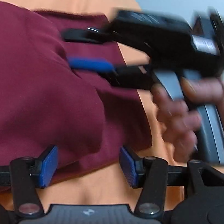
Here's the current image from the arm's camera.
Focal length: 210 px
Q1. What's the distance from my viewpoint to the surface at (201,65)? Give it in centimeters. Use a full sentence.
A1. Looking through the camera, the surface at (201,65) is about 20.0 cm away.

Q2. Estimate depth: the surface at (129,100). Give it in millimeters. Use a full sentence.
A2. Seen from the camera, the surface at (129,100) lies at a depth of 320 mm.

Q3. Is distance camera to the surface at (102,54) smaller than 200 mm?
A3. no

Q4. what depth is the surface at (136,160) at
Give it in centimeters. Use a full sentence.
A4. Along the camera's viewing axis, the surface at (136,160) is 10.9 cm out.

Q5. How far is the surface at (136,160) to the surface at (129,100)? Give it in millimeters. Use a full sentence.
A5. The estimated distance from the surface at (129,100) to the surface at (136,160) is 216 mm.

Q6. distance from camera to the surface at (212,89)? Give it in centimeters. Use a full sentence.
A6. The distance from the camera to the surface at (212,89) is 20.1 cm.

